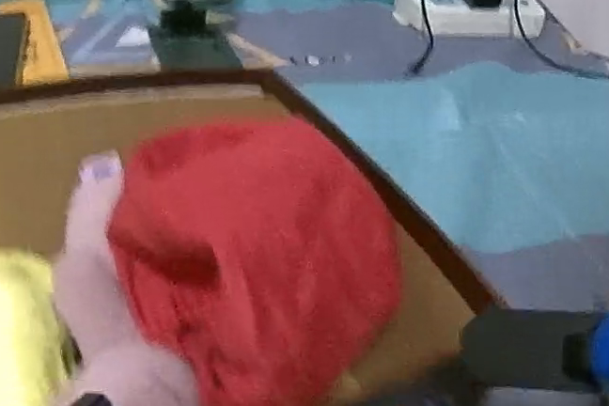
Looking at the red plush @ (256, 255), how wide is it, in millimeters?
~104 mm
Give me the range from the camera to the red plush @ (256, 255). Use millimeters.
~226 mm
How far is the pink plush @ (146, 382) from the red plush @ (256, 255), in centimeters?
~6.5 cm
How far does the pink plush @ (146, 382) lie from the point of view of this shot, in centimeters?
~24.6 cm
